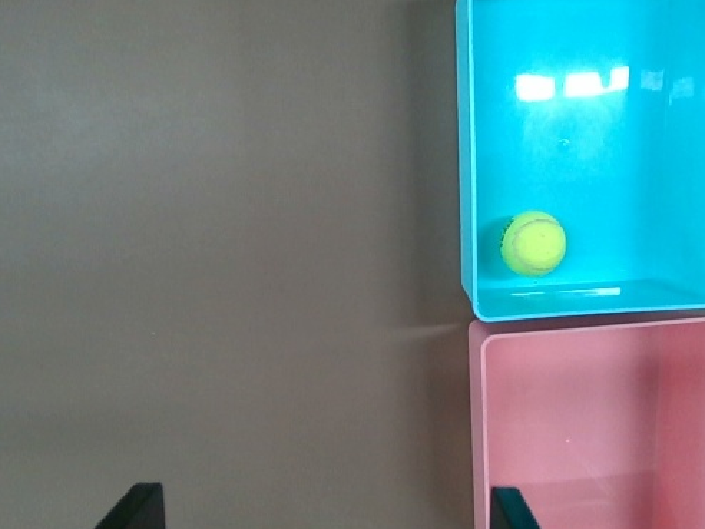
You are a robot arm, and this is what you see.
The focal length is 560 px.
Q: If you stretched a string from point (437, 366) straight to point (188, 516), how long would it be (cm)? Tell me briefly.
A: 34.2 cm
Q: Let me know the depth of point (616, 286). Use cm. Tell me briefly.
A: The camera is 59.5 cm from point (616, 286).
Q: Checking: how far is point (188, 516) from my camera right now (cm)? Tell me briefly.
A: 63.9 cm.
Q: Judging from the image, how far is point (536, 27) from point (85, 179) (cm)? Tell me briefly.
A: Just about 49.0 cm.
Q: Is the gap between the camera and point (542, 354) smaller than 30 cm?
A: No.
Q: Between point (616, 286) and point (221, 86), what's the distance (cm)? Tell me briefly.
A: ~46.8 cm
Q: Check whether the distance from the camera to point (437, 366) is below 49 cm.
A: No.
